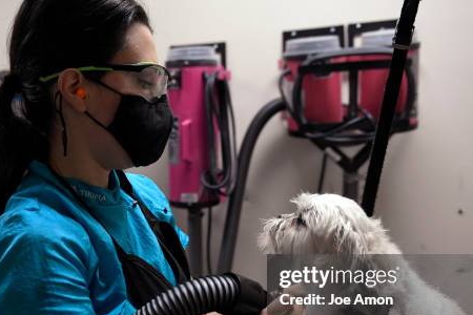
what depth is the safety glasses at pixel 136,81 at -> 0.880 meters
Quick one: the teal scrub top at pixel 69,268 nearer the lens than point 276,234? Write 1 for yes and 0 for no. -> 1
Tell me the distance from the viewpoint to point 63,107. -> 0.863 meters
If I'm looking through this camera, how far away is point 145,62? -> 0.872 meters
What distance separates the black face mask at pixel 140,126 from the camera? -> 0.885 meters
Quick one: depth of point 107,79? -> 0.863 meters
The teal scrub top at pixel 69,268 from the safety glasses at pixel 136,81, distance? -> 0.267 meters
